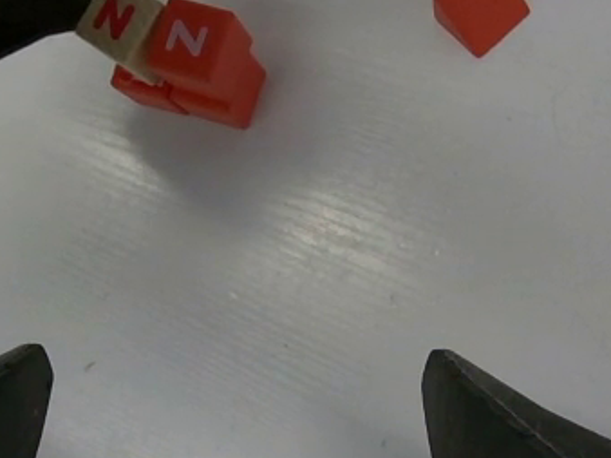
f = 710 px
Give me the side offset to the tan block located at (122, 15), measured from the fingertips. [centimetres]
5.1 cm to the left
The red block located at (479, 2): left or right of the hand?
right
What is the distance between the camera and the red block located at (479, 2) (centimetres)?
29.3 cm
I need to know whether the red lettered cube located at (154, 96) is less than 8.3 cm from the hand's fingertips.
no
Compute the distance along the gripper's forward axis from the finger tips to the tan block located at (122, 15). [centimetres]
18.3 cm
